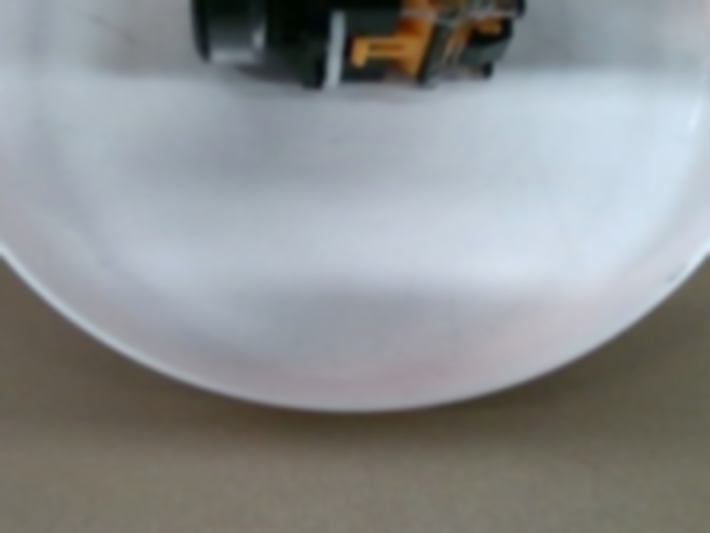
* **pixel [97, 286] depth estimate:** 16.1 cm
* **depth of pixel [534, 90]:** 18.9 cm
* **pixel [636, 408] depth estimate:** 17.3 cm
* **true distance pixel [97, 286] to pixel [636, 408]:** 11.2 cm
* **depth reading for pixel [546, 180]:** 18.3 cm
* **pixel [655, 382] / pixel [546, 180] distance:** 4.8 cm
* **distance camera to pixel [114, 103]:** 18.3 cm
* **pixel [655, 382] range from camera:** 17.5 cm
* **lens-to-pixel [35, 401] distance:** 16.9 cm
